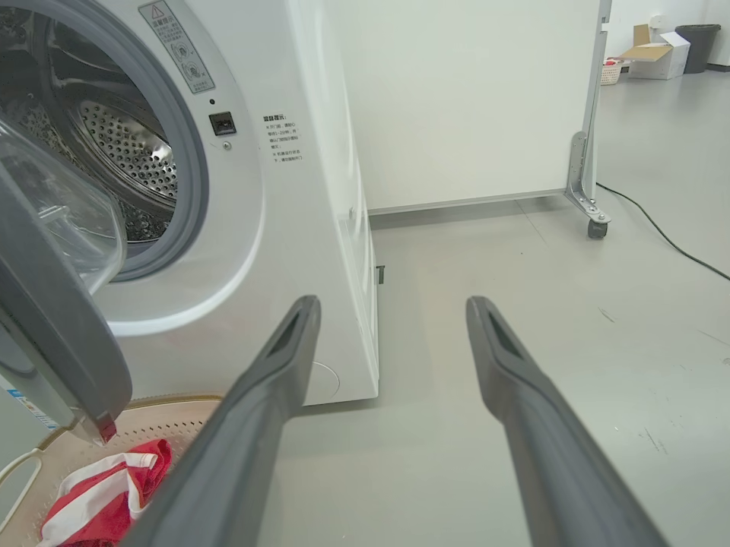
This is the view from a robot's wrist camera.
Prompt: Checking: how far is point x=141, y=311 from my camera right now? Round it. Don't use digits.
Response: Forty-nine centimetres

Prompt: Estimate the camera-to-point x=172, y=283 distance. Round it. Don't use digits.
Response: Forty-seven centimetres

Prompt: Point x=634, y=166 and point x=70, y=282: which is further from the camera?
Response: Point x=634, y=166

